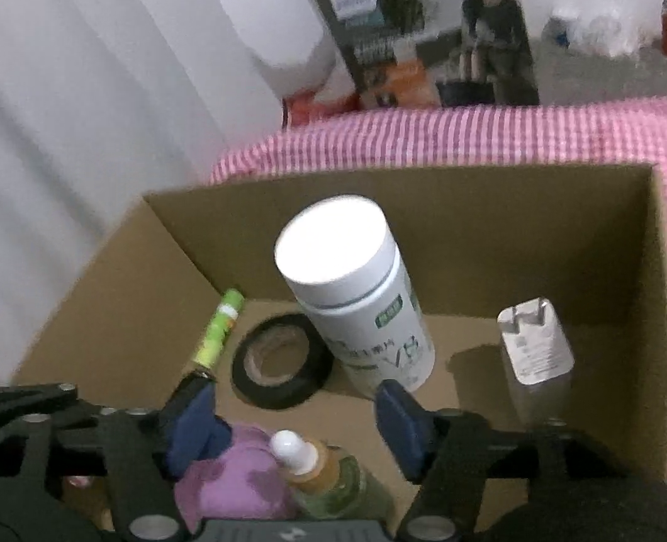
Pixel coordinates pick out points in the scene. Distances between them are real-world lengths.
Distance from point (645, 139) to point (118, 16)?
approximately 137.4 centimeters
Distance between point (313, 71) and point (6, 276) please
approximately 119.0 centimeters
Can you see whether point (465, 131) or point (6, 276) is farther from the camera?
point (6, 276)
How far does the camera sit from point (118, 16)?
approximately 112.2 centimeters
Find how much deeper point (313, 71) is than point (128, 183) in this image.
approximately 28.4 centimeters
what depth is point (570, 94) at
approximately 113.6 centimeters
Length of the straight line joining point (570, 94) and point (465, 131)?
approximately 102.2 centimeters
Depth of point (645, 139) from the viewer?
approximately 30.5 centimeters
